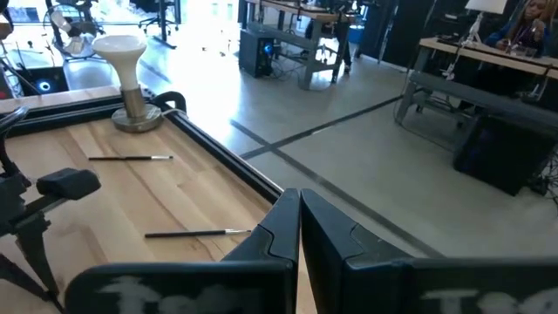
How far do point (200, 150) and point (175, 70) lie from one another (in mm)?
3185

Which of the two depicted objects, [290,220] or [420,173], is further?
[420,173]

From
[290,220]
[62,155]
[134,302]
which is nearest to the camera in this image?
[134,302]

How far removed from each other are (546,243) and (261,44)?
3.053m

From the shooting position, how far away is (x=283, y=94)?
3127 millimetres

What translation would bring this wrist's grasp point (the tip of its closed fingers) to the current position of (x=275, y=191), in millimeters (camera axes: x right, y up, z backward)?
(-13, -42, -348)

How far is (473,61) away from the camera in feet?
7.588

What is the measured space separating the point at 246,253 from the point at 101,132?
0.615 metres

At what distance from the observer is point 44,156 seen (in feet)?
1.578

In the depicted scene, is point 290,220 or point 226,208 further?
point 226,208

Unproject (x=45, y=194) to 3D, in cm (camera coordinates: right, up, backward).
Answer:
(-26.6, -4.6, -32.2)

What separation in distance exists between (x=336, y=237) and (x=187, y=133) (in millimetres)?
568

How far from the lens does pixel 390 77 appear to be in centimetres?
418.1

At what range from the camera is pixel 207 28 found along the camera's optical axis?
4807 millimetres

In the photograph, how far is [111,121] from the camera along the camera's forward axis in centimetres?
60.5

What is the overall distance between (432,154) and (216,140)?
233.8cm

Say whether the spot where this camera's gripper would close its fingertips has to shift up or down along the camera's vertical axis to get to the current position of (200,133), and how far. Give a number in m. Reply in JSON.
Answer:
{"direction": "up", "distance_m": 0.062}

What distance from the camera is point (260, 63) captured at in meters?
3.442

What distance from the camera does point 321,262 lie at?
3.07 inches

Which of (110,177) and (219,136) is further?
(219,136)

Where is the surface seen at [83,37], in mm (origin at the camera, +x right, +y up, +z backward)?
(-2277, 1369, -3290)

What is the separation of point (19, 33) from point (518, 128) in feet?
16.255

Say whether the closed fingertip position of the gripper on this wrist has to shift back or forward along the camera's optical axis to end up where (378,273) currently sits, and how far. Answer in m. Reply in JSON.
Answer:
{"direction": "back", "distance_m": 0.062}

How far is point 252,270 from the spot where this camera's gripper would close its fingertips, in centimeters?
7.5

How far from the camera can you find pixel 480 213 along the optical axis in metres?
1.829

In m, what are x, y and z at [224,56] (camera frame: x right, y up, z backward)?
(-0.762, 1.405, -4.076)

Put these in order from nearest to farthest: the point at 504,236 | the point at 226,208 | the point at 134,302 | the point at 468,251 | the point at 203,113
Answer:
the point at 134,302 → the point at 226,208 → the point at 468,251 → the point at 504,236 → the point at 203,113
